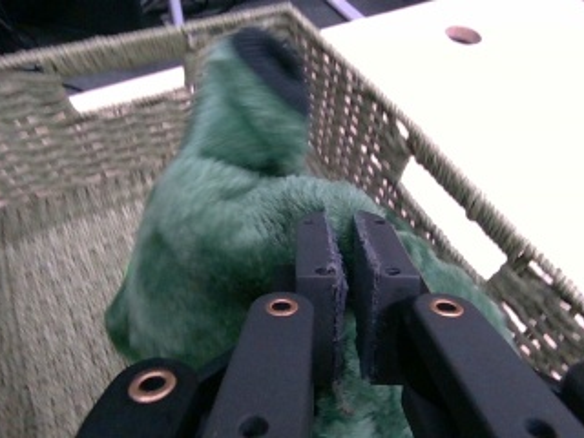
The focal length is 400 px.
Input: Tell me the distance between the camera and the point at (8,152). Tell me briefly.
Output: It's roughly 0.275 m from the lens.
Input: The point at (530,132) is how far from the camera? Tell me briefly.
Output: I'd say 0.398 m.
Input: the depth at the point at (101,391)? Tell me briefly.
Output: 0.242 m or so.
Input: Assess if the point at (322,93) is at a larger distance from the camera than the point at (466,267). Write 1 for yes and 0 for no.
Output: 1
Input: Please report the distance between the lens and the point at (564,163). Tell me briefly.
Output: Approximately 0.373 m.
Input: Please report the distance between the lens and the point at (108,267). Tell me briefly.
Output: The depth is 0.287 m.
Input: How far are the point at (8,152) and the point at (530,132) from each other? Tell me briefly.
Output: Estimated: 0.458 m.
